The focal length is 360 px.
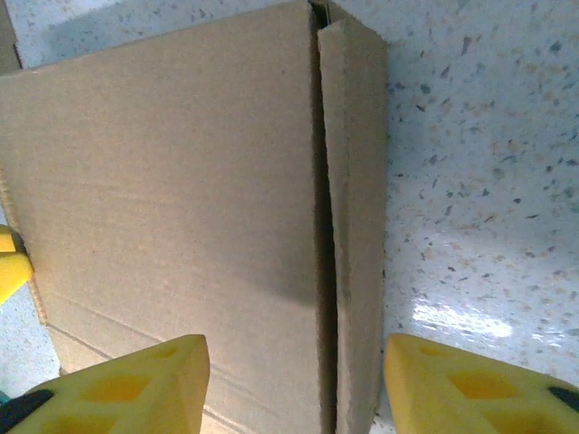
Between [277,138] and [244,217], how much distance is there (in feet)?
0.09

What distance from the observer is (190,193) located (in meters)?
0.11

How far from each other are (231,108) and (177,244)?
0.05 meters

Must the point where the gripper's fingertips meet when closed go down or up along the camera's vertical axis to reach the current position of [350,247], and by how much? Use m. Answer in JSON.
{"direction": "up", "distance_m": 0.028}

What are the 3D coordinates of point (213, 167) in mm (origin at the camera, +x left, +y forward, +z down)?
(23, 105, -16)

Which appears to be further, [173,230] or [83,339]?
[83,339]

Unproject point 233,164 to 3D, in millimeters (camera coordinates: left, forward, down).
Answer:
(16, 100, -16)

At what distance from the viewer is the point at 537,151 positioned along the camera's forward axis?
0.328 feet

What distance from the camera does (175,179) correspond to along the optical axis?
0.379 ft

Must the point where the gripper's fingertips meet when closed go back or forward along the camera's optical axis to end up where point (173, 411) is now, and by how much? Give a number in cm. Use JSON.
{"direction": "back", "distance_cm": 2.4}

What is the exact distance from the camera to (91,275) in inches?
6.63

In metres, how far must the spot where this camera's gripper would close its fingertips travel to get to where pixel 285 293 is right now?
0.02

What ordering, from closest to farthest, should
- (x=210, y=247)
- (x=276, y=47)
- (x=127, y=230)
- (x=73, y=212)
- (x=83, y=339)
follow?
(x=276, y=47), (x=210, y=247), (x=127, y=230), (x=73, y=212), (x=83, y=339)

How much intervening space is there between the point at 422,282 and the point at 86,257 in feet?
0.49

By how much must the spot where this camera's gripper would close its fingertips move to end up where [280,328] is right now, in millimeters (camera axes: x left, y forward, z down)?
(5, 16, -1)

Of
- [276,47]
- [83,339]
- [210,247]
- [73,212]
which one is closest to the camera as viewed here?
[276,47]

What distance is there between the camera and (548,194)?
101 mm

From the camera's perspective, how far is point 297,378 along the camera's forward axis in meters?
0.11

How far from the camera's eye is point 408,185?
121 millimetres

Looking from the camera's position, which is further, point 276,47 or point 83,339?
point 83,339

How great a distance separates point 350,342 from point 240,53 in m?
0.08

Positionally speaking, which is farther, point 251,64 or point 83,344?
point 83,344

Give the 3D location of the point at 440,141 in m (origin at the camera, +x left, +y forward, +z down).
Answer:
(-0.048, 0.113, -0.025)

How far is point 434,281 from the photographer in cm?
12.5

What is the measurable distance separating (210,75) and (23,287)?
339 millimetres

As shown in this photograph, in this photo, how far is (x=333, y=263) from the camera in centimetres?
9.8

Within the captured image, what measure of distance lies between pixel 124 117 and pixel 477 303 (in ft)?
0.45
